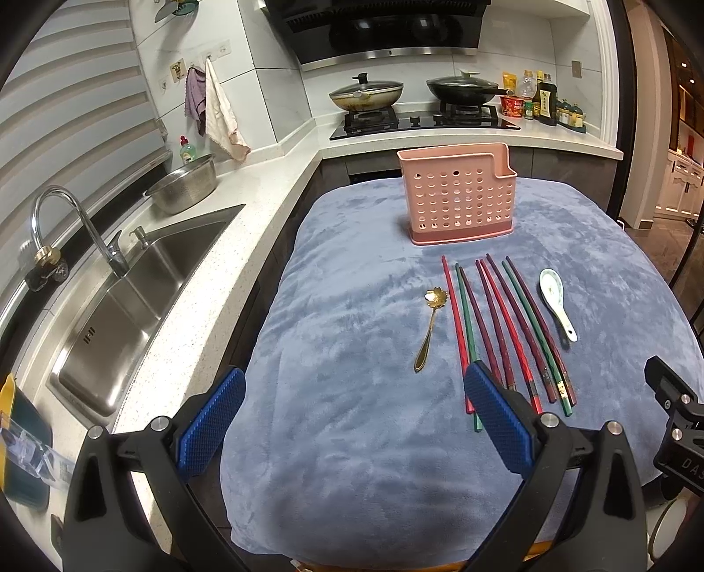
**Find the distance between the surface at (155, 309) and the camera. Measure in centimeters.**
63.2 cm

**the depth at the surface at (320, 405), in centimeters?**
26.2 cm

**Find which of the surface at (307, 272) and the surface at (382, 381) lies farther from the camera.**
the surface at (307, 272)

